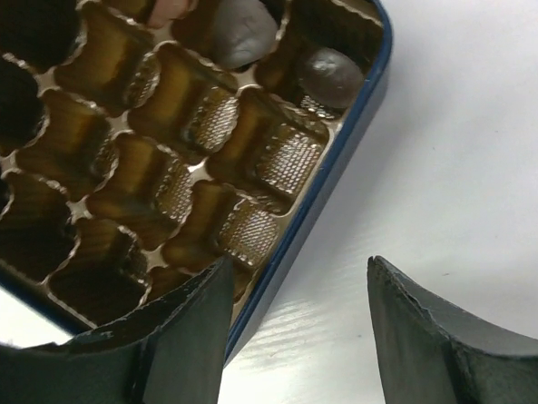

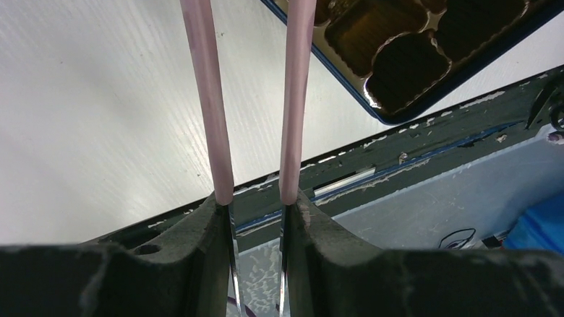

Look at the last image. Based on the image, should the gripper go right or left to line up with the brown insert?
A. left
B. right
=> B
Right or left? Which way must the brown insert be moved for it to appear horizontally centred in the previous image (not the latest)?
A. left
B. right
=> B
